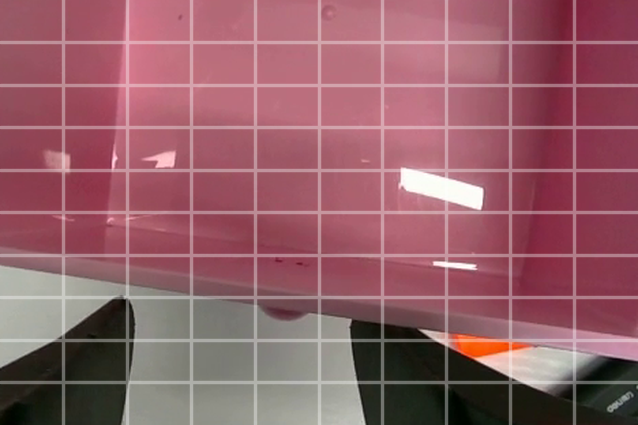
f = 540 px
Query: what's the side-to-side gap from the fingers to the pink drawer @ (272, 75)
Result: Right 1.0 centimeters
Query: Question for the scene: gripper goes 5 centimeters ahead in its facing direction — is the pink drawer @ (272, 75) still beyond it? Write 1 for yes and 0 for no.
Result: 1
